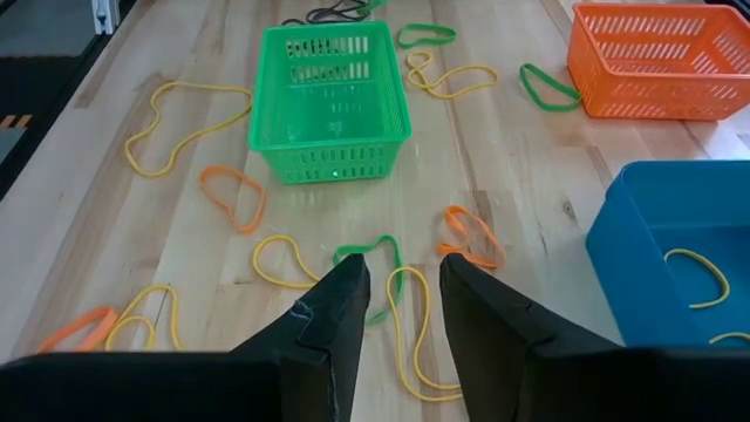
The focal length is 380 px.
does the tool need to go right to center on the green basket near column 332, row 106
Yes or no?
No.

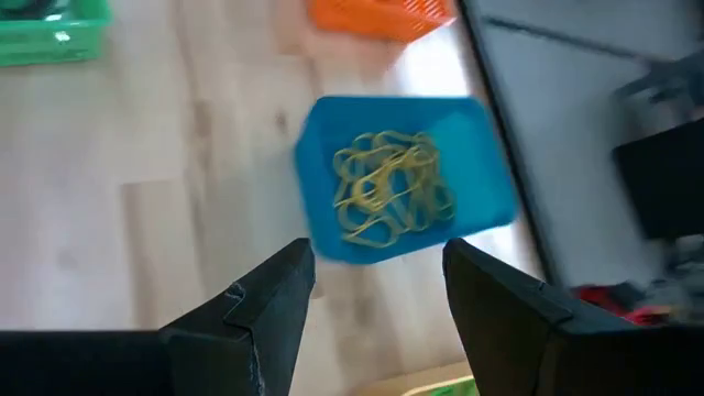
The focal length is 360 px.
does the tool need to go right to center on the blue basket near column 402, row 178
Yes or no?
Yes.

